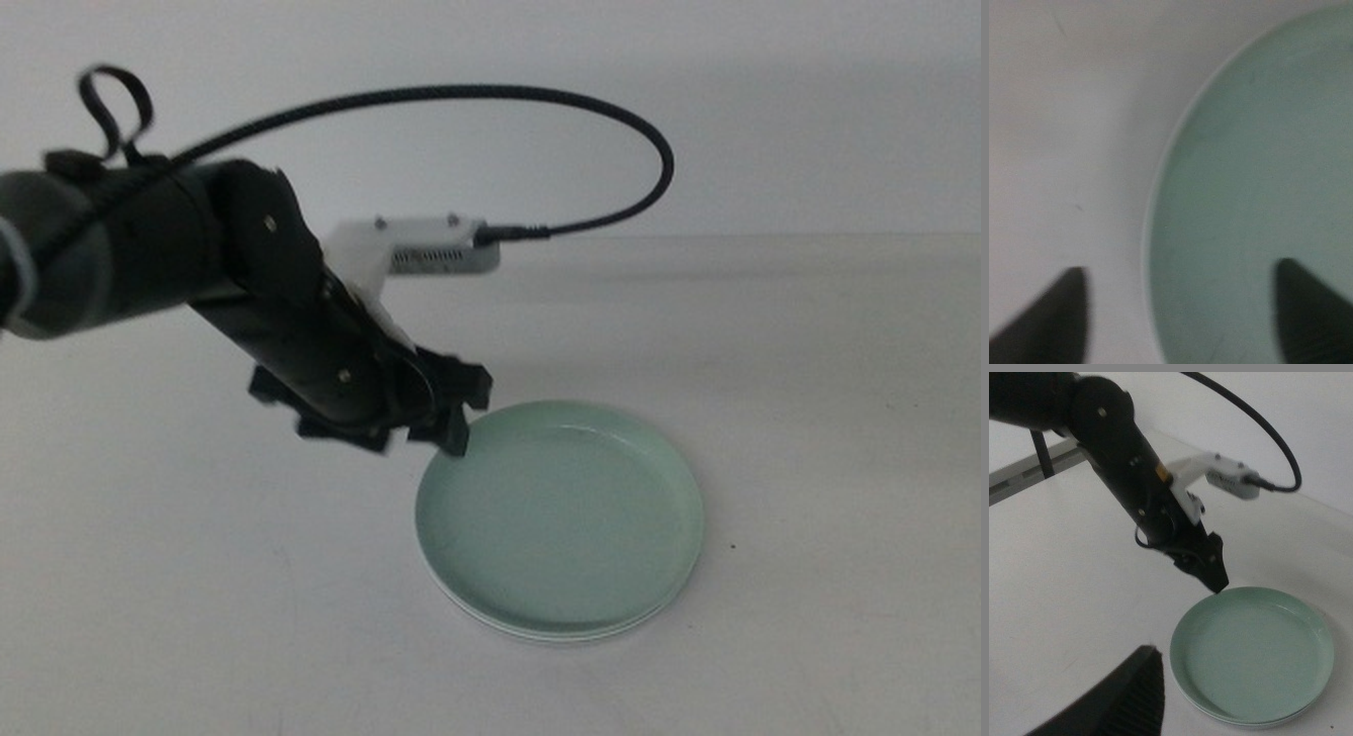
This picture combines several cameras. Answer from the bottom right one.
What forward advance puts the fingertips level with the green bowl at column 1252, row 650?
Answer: About 37 cm along the axis.
